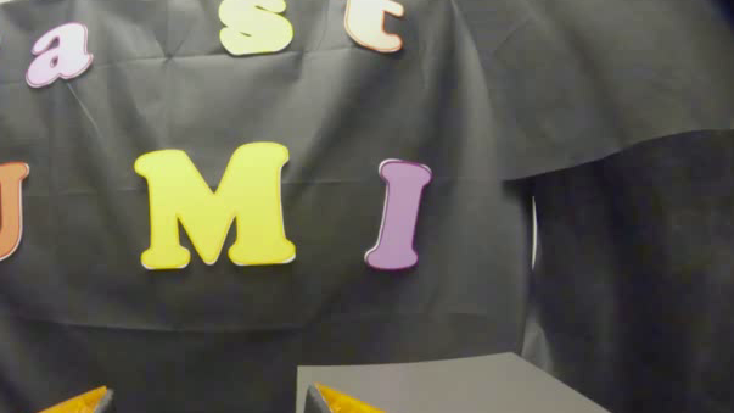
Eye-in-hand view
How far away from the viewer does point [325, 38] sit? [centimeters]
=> 96.0
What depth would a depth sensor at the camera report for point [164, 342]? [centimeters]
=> 80.3
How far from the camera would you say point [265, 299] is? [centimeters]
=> 87.3
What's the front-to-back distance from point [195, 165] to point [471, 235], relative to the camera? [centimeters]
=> 13.2
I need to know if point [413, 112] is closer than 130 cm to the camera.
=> yep
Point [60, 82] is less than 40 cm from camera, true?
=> nope
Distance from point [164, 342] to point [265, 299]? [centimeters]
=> 28.5
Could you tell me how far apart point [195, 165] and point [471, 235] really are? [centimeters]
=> 70.7
